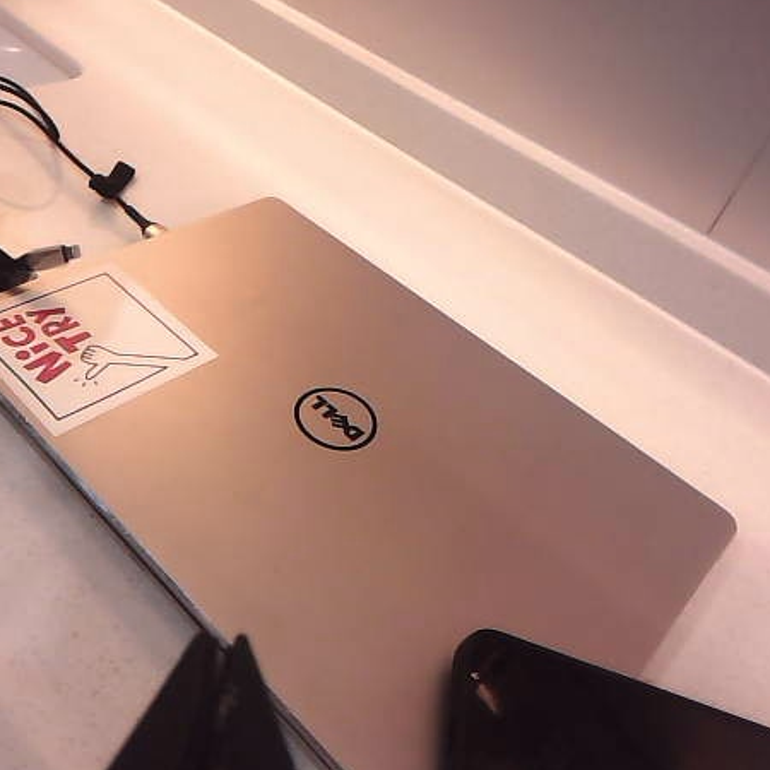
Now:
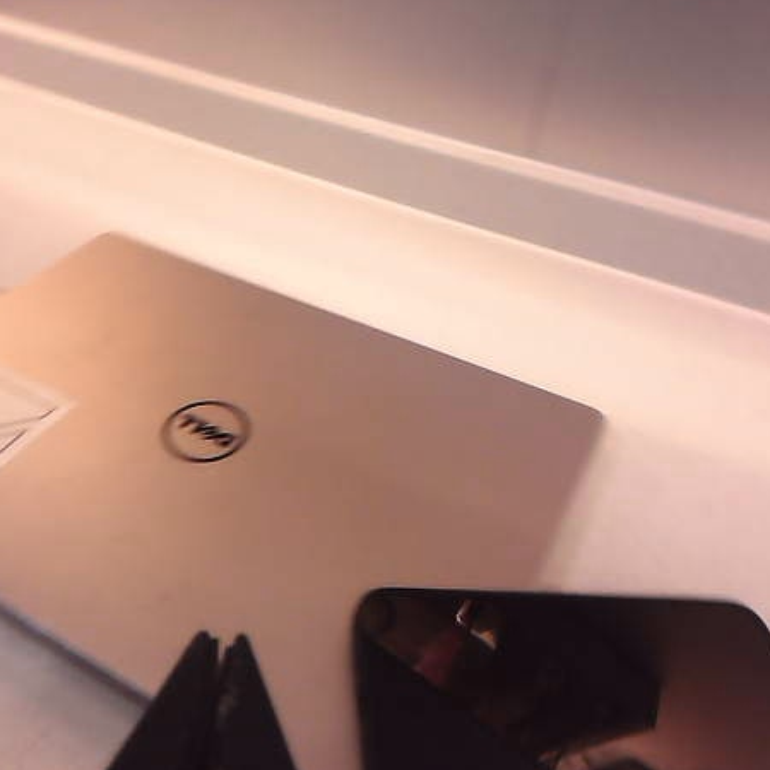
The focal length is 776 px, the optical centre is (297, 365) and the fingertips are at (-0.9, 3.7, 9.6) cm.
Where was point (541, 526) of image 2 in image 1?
[656, 617]
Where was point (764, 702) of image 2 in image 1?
out of view
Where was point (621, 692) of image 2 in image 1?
out of view
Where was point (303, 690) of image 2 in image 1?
[391, 706]
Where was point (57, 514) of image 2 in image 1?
[183, 455]
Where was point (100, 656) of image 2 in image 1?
[197, 603]
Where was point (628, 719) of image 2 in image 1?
out of view
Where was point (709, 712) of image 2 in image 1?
out of view
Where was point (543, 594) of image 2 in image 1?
[641, 684]
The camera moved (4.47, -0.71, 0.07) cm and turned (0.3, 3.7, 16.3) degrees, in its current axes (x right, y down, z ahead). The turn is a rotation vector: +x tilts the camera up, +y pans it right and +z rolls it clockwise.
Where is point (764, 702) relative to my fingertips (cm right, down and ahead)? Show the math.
Same point in image 1: out of view, so can't triangulate
Estimated depth ≈ 28.0 cm
Right of the camera = (x - centre x) * depth / focal length = (764 - 297) * 28.0 / 776 = 16.9 cm
Down from the camera = (y - centre y) * depth / focal length = (702 - 365) * 28.0 / 776 = 12.2 cm
Offset = (right, down, depth) - fingertips = (16.9, 12.2, 28.0) - (-0.9, 3.7, 9.6) = (17.8, 8.5, 18.4) cm
If I closed now, would that point be between the fingertips? no
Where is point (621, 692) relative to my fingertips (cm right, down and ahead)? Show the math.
Same point in image 1: out of view, so can't triangulate
Estimated depth ≈ 27.4 cm
Right of the camera = (x - centre x) * depth / focal length = (621 - 297) * 27.4 / 776 = 11.4 cm
Down from the camera = (y - centre y) * depth / focal length = (692 - 365) * 27.4 / 776 = 11.5 cm
Offset = (right, down, depth) - fingertips = (11.4, 11.5, 27.4) - (-0.9, 3.7, 9.6) = (12.3, 7.8, 17.8) cm
If I closed now, would that point be between the fingertips? no
